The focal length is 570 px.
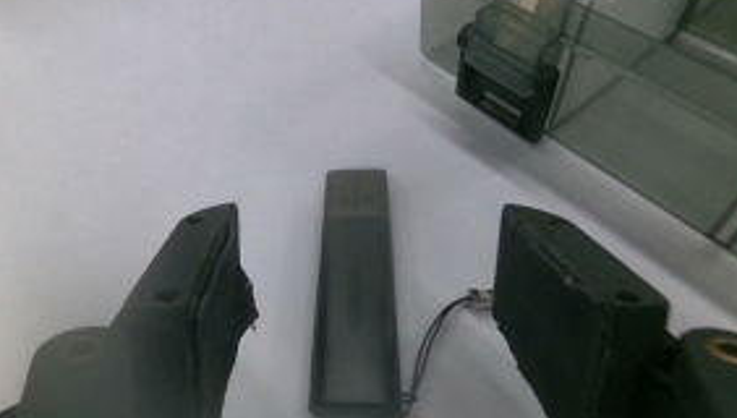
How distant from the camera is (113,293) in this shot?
13.4 centimetres

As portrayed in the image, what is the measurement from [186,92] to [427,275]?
97 millimetres

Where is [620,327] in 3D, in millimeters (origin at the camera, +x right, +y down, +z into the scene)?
(29, 14, 68)

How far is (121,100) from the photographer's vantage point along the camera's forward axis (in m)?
0.17

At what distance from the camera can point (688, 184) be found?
5.13 inches

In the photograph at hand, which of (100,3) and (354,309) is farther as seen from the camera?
(100,3)

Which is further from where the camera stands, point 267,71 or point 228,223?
point 267,71

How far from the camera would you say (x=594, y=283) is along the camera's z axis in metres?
0.07

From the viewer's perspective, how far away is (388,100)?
0.17m

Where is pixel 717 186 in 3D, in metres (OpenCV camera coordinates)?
(0.072, -0.005, 0.125)

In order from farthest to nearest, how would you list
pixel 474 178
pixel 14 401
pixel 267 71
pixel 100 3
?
1. pixel 100 3
2. pixel 267 71
3. pixel 474 178
4. pixel 14 401

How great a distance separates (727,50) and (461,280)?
0.11m

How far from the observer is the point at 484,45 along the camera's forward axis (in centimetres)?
13.9

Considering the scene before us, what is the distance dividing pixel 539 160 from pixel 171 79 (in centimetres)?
11.5

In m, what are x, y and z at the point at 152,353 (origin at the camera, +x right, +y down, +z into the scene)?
(-0.026, 0.017, 0.066)

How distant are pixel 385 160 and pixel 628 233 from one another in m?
0.06

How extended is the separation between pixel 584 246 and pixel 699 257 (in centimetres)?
7.1

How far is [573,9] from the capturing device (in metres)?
0.12

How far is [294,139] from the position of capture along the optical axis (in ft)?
0.53

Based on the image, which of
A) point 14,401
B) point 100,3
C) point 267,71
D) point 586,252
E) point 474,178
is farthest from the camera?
point 100,3

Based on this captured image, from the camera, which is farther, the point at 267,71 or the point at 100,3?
the point at 100,3

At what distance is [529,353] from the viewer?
8.6 cm

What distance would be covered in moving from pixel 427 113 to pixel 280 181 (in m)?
0.05
